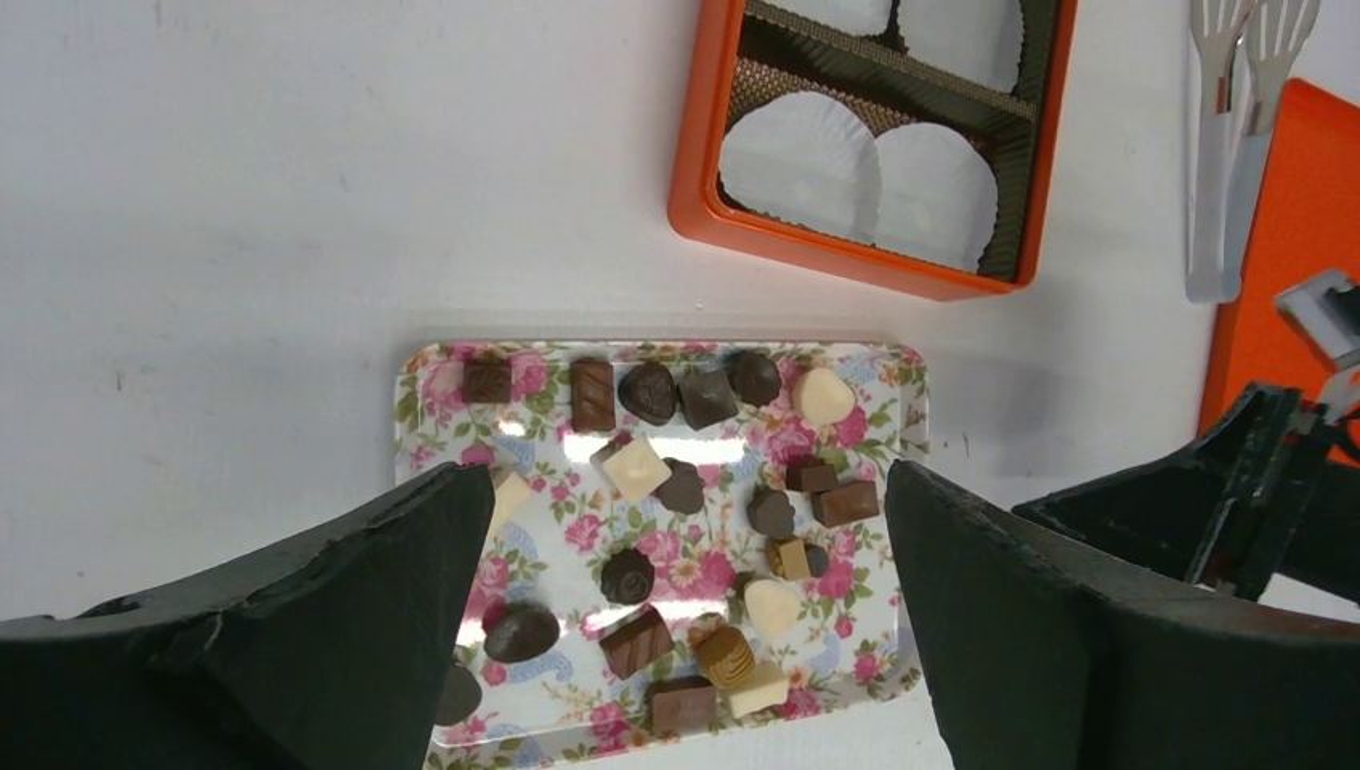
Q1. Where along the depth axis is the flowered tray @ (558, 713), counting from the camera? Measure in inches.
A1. 14.2 in

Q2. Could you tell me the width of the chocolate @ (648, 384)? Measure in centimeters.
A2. 2.9 cm

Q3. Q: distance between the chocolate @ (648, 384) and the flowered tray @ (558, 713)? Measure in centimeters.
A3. 17.7 cm

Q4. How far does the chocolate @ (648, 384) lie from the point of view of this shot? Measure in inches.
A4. 14.0 in

